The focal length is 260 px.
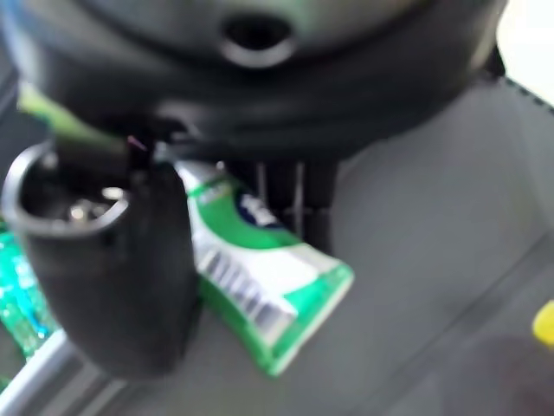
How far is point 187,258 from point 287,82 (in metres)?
0.053

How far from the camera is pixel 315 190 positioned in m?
0.119

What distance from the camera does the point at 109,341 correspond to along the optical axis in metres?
0.069

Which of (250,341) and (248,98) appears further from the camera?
(250,341)

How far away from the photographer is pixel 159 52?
0.143 feet

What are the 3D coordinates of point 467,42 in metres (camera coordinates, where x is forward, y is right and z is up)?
(0.050, 0.036, 0.033)

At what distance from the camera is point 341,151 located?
69 mm

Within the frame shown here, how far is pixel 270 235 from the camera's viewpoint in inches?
3.66

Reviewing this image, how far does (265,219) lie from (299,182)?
1.19 inches

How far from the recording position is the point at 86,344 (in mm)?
68

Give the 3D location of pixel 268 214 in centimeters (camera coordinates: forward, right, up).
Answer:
(10.1, -0.3, 0.1)

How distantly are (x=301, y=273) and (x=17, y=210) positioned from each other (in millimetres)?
72

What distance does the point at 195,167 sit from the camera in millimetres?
102

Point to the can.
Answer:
(260, 281)

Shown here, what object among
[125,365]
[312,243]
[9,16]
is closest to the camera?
[9,16]

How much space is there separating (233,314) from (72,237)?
51 millimetres

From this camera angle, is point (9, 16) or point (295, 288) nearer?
point (9, 16)

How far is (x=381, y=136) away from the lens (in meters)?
0.062
